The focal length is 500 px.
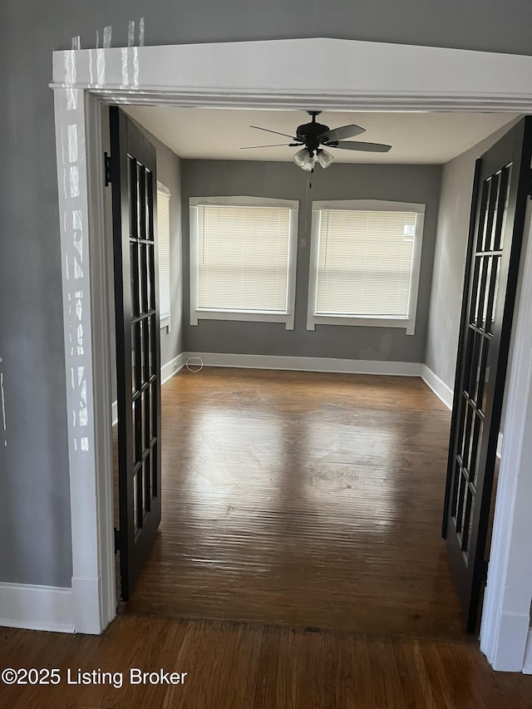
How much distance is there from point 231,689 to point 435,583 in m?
1.18

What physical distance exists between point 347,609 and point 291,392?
3710 millimetres

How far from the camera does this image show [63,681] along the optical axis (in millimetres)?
1832

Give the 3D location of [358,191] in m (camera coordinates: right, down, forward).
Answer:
(1.19, -2.10, 6.44)

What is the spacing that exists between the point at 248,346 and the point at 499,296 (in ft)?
17.0

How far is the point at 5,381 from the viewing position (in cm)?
193

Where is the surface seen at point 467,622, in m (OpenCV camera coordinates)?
(0.85, 1.13, 2.12)

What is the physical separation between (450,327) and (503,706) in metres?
4.34

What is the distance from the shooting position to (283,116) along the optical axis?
170 inches

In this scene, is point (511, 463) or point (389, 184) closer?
point (511, 463)

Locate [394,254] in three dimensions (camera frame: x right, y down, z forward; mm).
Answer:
(1683, -1307, 6559)

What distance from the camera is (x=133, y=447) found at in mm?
2262

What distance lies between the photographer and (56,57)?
167 cm

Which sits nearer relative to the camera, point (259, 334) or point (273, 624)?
point (273, 624)

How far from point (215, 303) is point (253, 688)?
215 inches

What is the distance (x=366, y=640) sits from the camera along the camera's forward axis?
2086 millimetres

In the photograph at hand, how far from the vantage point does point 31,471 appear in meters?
1.99

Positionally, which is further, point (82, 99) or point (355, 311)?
point (355, 311)

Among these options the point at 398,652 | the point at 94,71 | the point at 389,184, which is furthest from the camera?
the point at 389,184

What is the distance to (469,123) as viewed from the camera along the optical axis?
4340mm

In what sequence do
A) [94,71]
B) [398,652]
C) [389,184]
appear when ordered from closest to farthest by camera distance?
[94,71], [398,652], [389,184]

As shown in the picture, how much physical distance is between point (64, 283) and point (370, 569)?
202cm

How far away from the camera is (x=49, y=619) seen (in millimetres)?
2072
